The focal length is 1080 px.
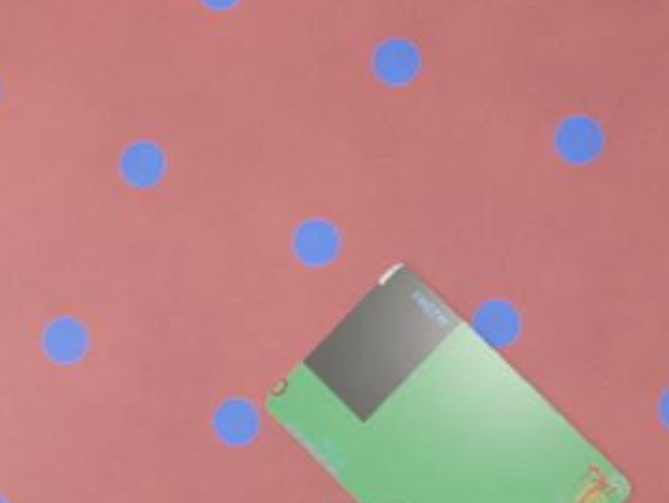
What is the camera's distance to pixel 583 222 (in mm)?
281

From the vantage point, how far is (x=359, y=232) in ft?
0.96

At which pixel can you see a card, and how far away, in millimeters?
[448,444], 285 millimeters

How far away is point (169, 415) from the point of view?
0.30 metres

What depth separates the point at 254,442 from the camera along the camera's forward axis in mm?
295

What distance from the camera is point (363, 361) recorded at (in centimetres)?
29.0

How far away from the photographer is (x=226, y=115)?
0.986ft

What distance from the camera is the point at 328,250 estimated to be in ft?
0.96

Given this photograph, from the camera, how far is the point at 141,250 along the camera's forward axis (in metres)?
0.30
